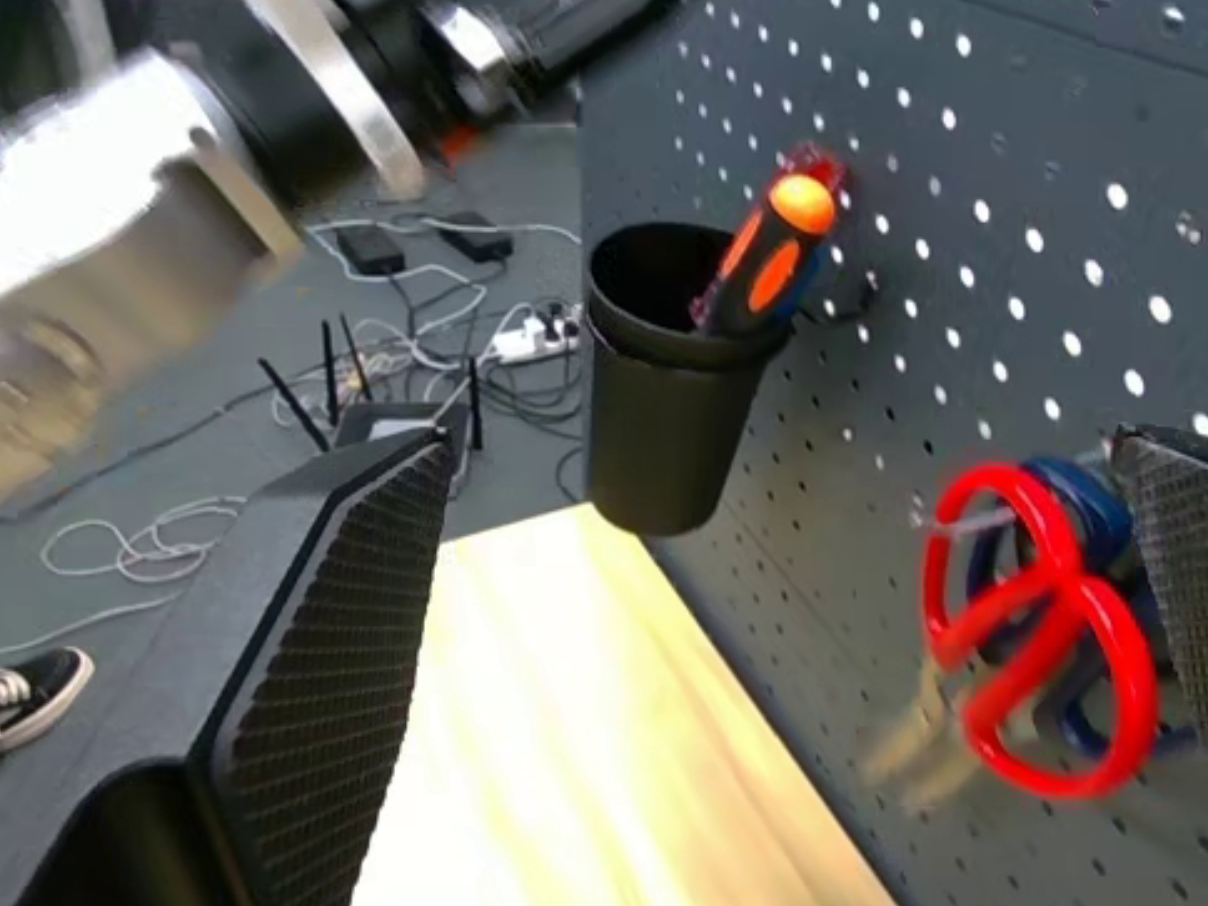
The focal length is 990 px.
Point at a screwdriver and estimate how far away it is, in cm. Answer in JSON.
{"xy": [764, 265], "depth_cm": 34.5}
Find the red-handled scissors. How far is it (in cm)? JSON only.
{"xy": [1081, 602], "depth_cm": 23.1}
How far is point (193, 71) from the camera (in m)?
0.245
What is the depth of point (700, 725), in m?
0.539
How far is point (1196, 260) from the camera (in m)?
0.241
